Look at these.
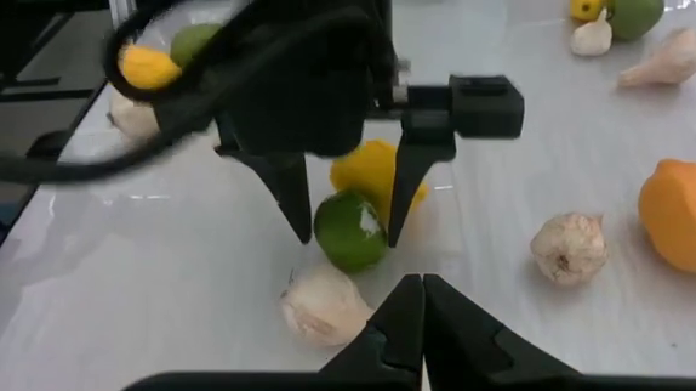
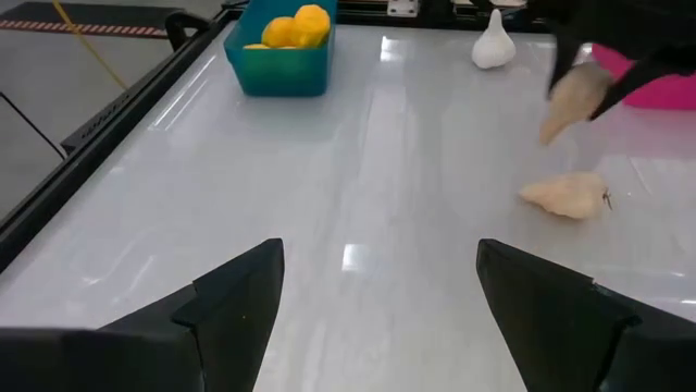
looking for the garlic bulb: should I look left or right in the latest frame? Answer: right
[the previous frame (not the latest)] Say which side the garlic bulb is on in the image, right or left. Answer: right
